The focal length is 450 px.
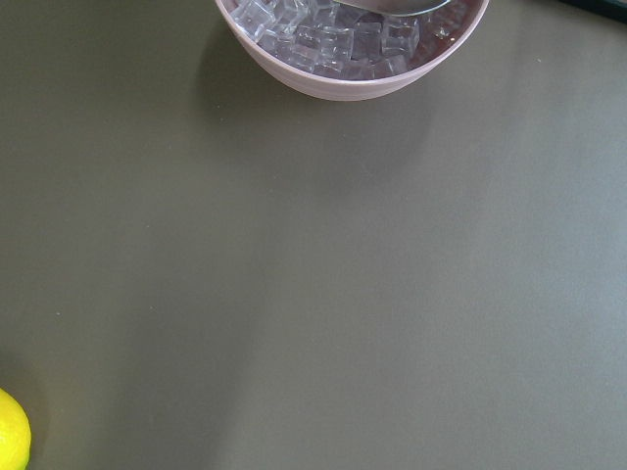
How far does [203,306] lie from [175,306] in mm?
21

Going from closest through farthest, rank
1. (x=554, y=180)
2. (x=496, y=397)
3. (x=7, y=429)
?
(x=7, y=429), (x=496, y=397), (x=554, y=180)

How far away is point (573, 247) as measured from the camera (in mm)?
382

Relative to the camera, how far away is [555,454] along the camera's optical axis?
14.07 inches

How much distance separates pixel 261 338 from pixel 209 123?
7.18 inches

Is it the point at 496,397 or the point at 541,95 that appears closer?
the point at 496,397

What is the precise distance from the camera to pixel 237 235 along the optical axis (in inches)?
14.51

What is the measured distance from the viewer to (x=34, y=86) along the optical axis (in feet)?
1.235

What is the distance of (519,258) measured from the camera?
1.241 feet

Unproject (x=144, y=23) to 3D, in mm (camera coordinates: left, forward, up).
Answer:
(147, 390, 181)

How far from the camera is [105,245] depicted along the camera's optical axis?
362 millimetres

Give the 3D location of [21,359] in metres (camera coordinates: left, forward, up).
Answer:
(0.225, 0.346, -0.097)

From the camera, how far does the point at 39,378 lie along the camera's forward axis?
34.5cm

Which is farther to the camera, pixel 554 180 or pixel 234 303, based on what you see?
pixel 554 180

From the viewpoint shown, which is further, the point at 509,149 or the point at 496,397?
the point at 509,149

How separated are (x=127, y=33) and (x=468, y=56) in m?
0.297

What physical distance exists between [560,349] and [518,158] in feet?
0.535

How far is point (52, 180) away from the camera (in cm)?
36.6

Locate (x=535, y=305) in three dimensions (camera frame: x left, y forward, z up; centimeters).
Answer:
(-18.2, 37.3, -6.0)

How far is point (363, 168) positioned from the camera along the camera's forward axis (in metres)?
0.382

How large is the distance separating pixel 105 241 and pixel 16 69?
0.549 ft

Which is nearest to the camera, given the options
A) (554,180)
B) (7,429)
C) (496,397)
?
(7,429)

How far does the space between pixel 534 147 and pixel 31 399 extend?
17.92 inches
